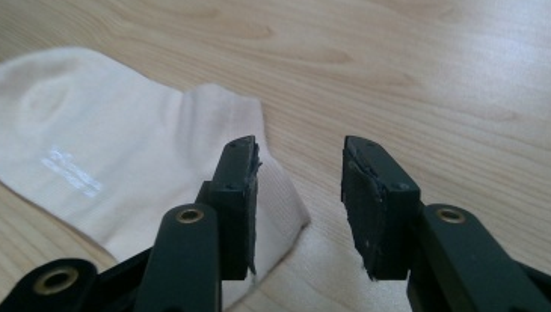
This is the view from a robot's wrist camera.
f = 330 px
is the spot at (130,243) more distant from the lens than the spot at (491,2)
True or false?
False
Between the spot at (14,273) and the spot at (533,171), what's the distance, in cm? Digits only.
22.1
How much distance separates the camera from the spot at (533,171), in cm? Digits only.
13.7
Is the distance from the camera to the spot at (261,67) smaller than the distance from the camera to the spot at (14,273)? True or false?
False
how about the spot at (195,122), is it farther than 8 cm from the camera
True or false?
True
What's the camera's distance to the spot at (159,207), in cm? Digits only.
14.5
